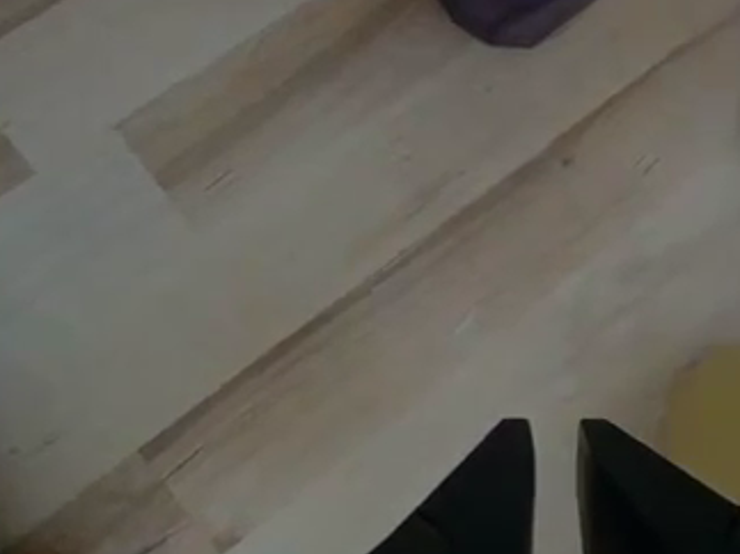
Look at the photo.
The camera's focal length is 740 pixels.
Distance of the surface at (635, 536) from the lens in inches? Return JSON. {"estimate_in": 2.7}
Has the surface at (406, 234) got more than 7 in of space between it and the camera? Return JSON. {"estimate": true}
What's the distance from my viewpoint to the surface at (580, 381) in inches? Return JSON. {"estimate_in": 10.9}
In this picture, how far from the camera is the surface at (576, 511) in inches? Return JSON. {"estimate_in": 10.7}
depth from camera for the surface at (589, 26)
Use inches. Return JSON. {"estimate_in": 11.4}
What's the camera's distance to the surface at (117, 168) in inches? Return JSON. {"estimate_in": 10.6}
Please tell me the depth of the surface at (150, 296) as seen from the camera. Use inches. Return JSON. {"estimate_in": 10.5}
